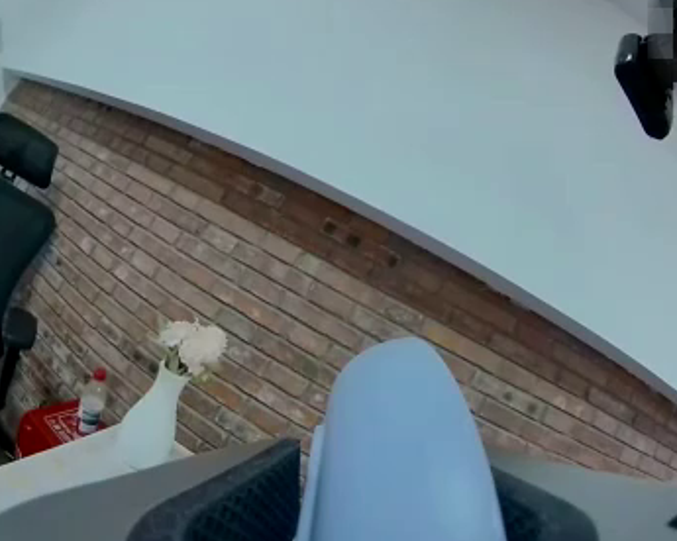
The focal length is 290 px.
Which object has the greater depth, the point at (528, 55) or the point at (452, 202)?
Answer: point at (528, 55)
How distant is the point at (507, 271) from the point at (218, 175) (mm)? Leave out the unit.
Answer: 882
Guess how far the point at (218, 175) is from the lens. Give it in mm. Leave out the unit.
Answer: 912
Does the point at (507, 271) or the point at (550, 322) sit farther from the camera?
Answer: point at (550, 322)
